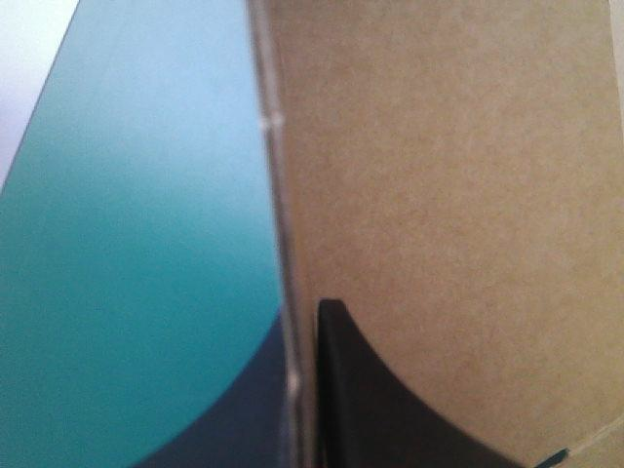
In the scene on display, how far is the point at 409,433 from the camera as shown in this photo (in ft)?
0.212

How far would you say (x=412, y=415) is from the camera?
70 millimetres

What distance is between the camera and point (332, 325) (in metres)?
0.101

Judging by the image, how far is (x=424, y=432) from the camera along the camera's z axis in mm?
65

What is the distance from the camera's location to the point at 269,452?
0.060 meters

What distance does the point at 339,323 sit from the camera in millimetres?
102

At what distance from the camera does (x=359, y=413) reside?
0.231 ft

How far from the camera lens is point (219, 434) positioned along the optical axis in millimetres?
66

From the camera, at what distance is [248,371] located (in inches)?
3.33
